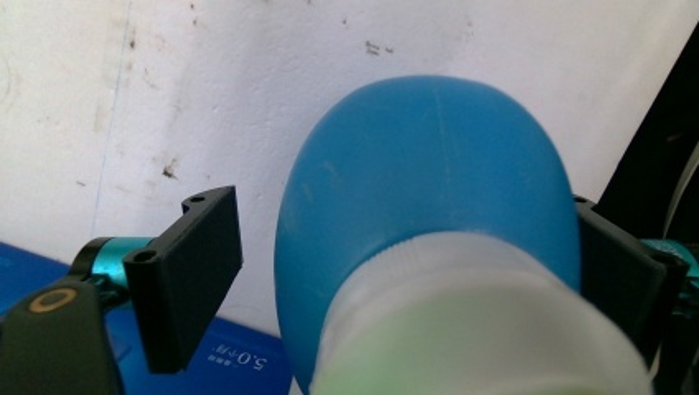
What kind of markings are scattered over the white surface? Dark smudges and specks
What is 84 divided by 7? 84 divided by 7 is 12.
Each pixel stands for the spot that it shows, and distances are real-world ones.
How far is the spot at pixel <215, 48> located from the spot at pixel <152, 167>? Roughly is fine. Say it as you would aloud. Eighty-three millimetres
What is the distance between the spot at pixel <150, 114> and the bottle at <429, 183>, measured point to point? Roughly is fine. Say it as you would aloud. Two hundred two millimetres
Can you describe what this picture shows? A rounded blue container with a whitish cap sits between two black gripper fingers, above a marked white surface with a flat blue printed item at the lower left.
The spot at pixel <152, 167> — depth? Roughly is fine. Say it as you would aloud. Two hundred twenty-two millimetres
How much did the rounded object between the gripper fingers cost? The photo can't tell us its price.
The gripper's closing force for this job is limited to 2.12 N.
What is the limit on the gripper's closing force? The closing force is limited to 2.12 N.
depth of the bottle at <429, 183>
Roughly is fine. Say it as you would aloud. Seventy-one millimetres
